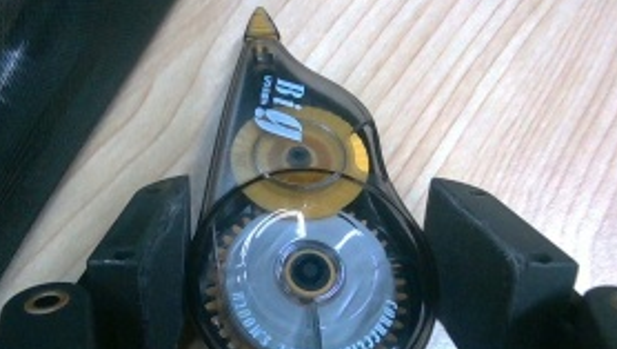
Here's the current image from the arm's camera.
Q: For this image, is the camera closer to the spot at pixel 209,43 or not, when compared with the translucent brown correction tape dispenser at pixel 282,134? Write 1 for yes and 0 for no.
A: 0
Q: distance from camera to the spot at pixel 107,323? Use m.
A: 0.069 m.
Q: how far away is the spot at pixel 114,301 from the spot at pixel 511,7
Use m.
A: 0.150 m.
